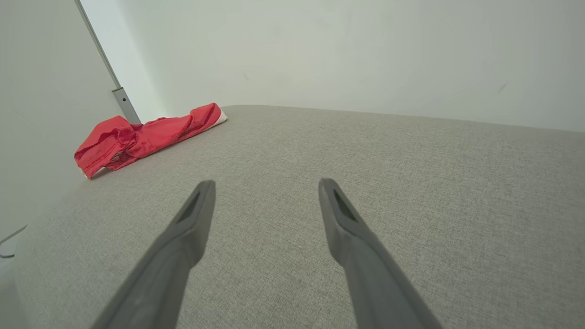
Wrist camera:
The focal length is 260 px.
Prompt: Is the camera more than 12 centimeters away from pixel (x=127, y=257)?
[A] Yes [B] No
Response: A

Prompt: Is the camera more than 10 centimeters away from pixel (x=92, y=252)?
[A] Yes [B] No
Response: A

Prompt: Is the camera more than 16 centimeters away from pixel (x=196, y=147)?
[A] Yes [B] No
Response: A

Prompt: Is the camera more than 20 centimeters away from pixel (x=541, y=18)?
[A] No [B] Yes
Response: B

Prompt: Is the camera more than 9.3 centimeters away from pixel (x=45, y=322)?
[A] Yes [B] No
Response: A

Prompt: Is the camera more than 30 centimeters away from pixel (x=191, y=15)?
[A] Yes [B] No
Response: A

